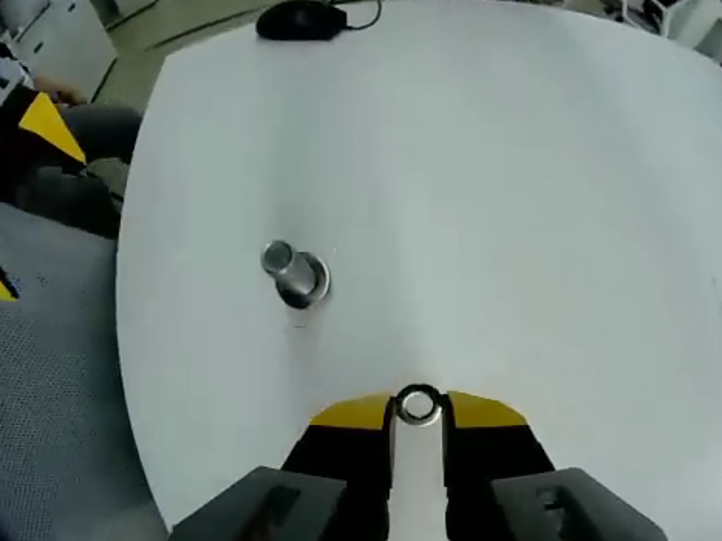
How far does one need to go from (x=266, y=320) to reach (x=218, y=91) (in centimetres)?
25.0

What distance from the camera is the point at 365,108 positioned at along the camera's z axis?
26.5 centimetres

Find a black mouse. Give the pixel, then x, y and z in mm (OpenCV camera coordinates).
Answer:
(299, 20), at (-80, -273, 281)

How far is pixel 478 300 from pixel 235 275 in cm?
17.5

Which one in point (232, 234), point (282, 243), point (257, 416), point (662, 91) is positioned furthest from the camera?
point (662, 91)

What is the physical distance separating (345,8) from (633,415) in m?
0.537

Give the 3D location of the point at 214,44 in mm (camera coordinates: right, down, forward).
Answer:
(-206, -288, 322)

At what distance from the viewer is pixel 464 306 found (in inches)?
8.38

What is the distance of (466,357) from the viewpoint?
204 mm

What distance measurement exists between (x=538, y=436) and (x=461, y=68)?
33.9 centimetres

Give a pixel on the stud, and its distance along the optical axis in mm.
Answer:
(294, 272), 168 mm

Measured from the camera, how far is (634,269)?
0.678 feet

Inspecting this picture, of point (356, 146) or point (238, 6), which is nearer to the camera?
point (356, 146)

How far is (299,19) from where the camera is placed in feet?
0.918

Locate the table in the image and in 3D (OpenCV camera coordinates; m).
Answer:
[538, 192], at (0.143, -0.063, 0.232)

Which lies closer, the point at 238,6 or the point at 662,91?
the point at 662,91

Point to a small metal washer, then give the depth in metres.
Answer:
(416, 405), 0.120 metres

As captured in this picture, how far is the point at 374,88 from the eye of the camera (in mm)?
272

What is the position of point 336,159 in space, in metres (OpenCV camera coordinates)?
(-0.021, -0.088, 0.252)

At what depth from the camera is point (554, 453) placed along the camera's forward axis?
0.177 meters

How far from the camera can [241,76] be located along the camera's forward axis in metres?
0.294
